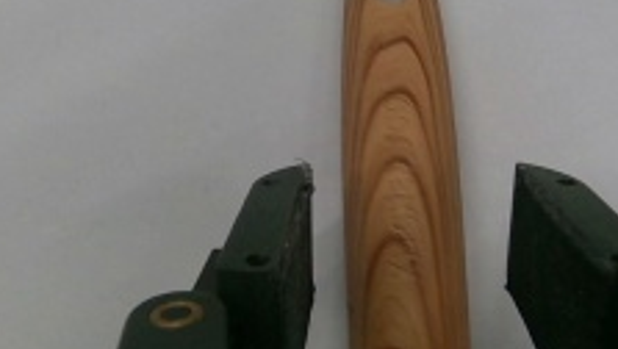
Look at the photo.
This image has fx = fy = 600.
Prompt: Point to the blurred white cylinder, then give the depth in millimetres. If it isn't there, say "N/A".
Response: N/A

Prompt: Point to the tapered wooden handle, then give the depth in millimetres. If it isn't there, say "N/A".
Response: [400, 211], 107 millimeters

